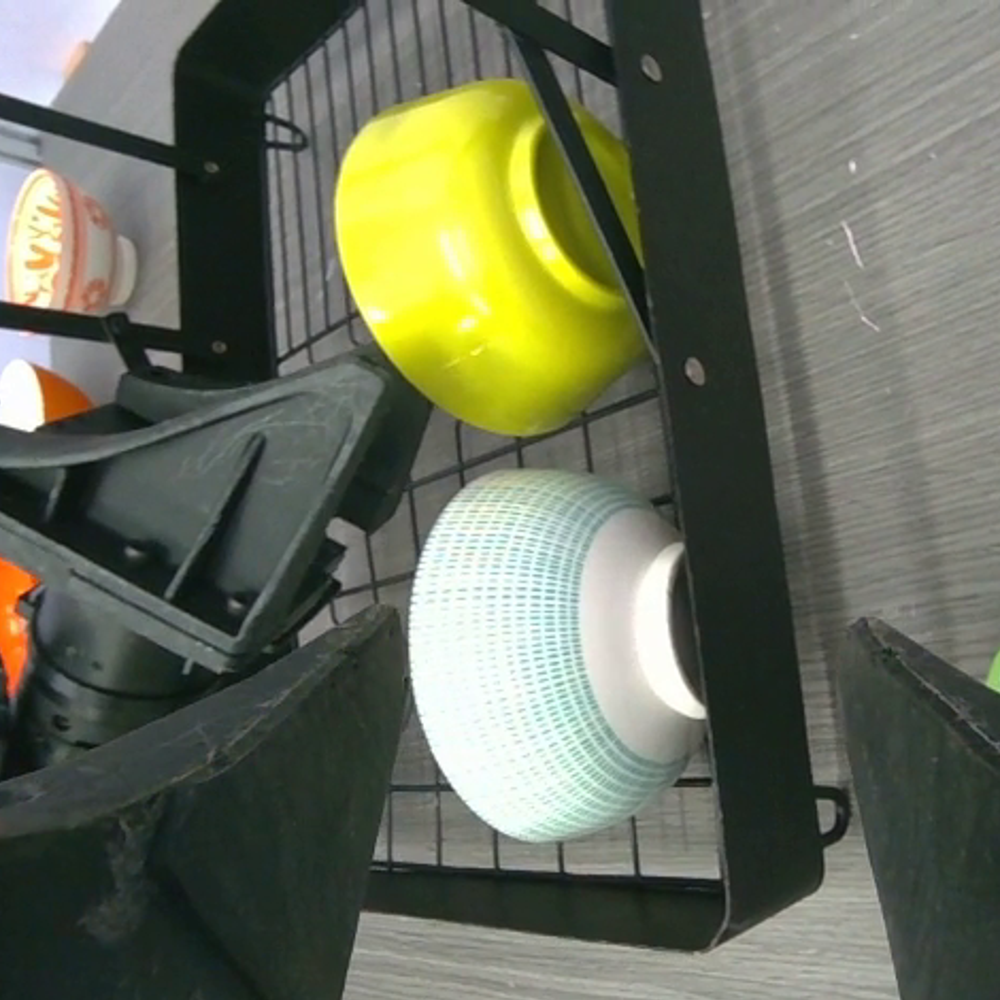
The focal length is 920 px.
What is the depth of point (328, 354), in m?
0.469
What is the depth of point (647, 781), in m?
0.242
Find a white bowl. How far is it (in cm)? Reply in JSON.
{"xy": [558, 703], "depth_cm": 22.5}
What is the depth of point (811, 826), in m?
0.254
